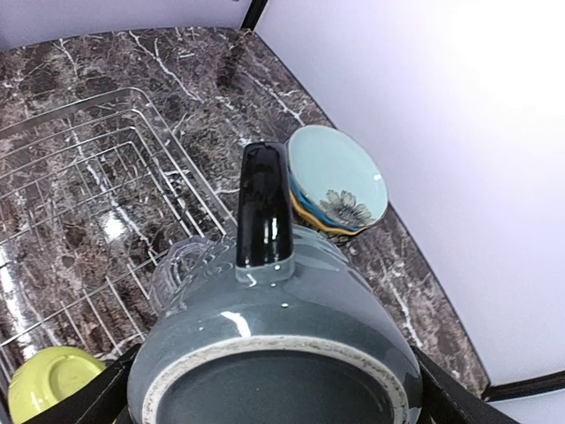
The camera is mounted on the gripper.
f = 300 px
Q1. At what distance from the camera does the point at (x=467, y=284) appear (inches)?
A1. 21.4 inches

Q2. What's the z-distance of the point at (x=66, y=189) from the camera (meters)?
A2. 0.342 meters

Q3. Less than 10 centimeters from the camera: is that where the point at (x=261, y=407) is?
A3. Yes

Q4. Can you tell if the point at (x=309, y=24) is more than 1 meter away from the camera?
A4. No

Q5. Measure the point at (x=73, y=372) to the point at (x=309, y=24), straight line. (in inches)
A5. 31.4 inches

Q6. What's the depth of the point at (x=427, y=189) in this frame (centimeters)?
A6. 56.7 centimeters

